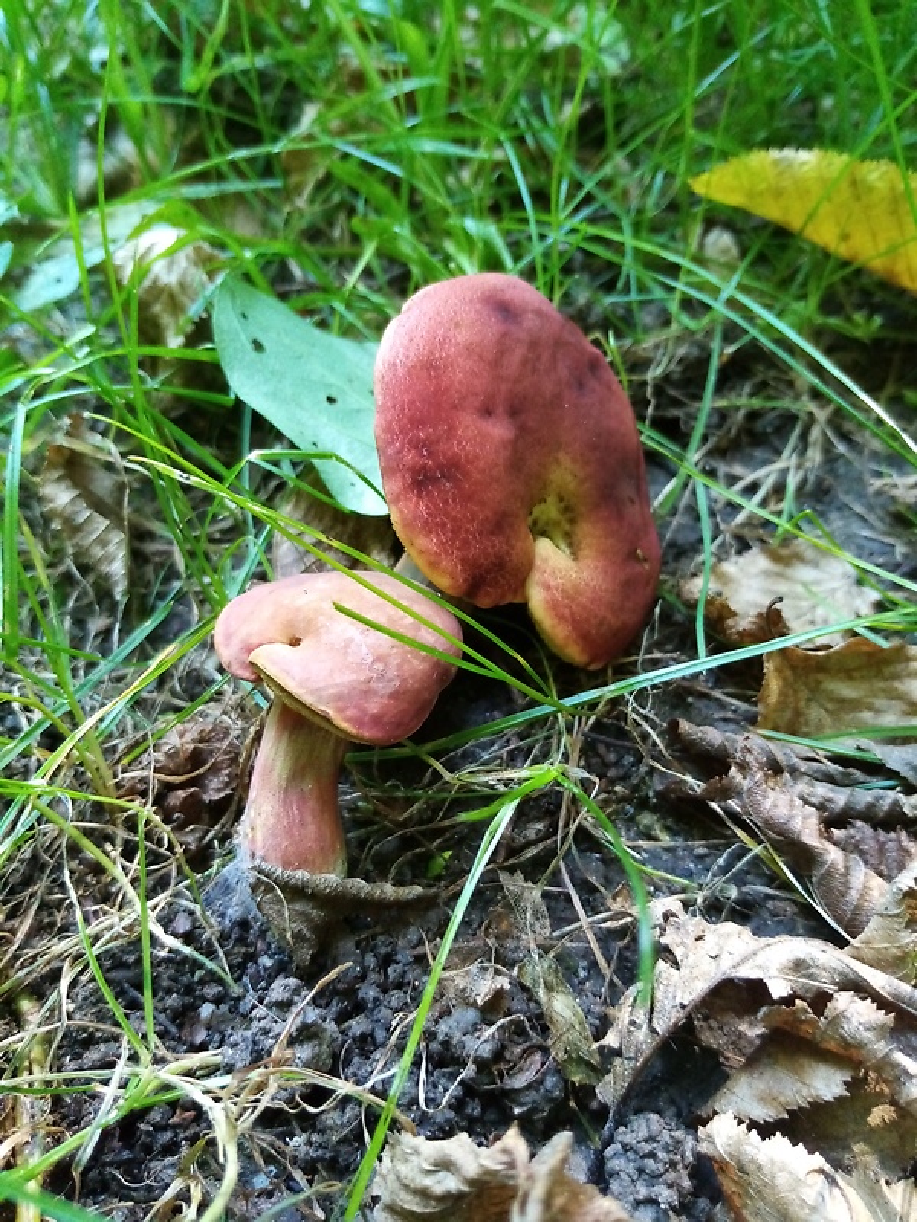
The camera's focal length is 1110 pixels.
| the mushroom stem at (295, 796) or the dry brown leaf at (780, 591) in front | mushroom stem |
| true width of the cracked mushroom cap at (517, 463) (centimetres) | 3.7 |
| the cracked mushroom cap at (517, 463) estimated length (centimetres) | 5.8 |
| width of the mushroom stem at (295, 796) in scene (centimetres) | 1.2 |
